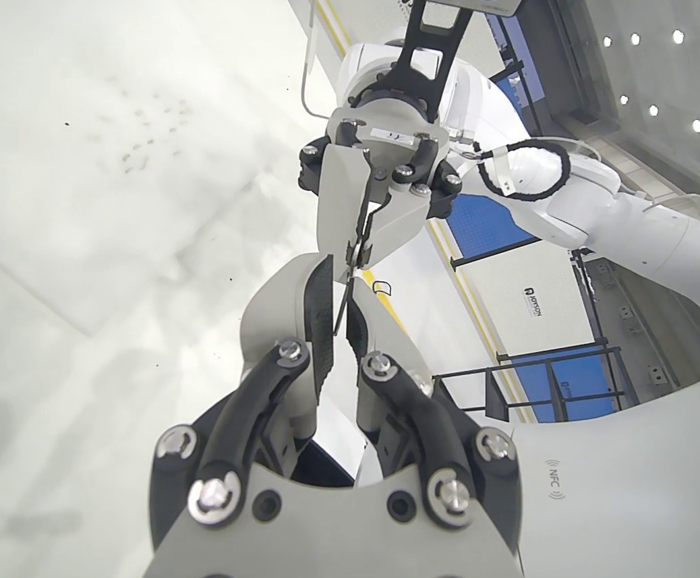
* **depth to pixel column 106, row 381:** 19.3 cm
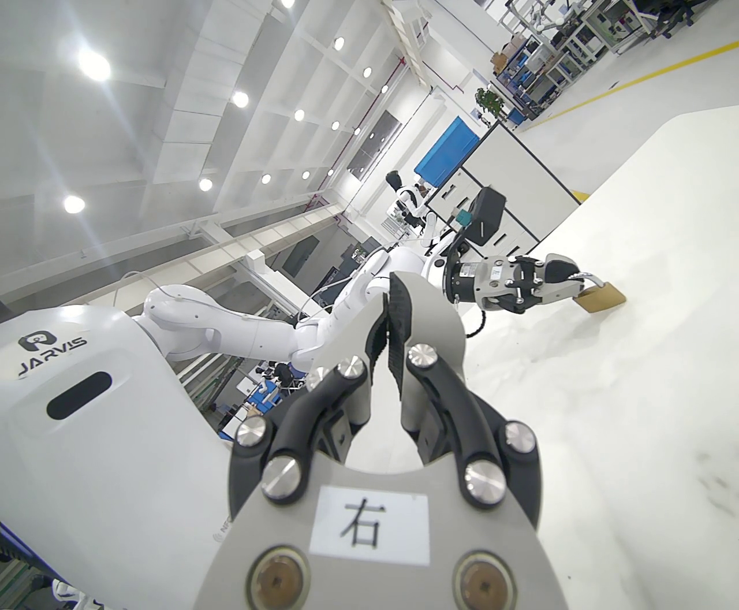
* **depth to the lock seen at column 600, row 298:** 31.6 cm
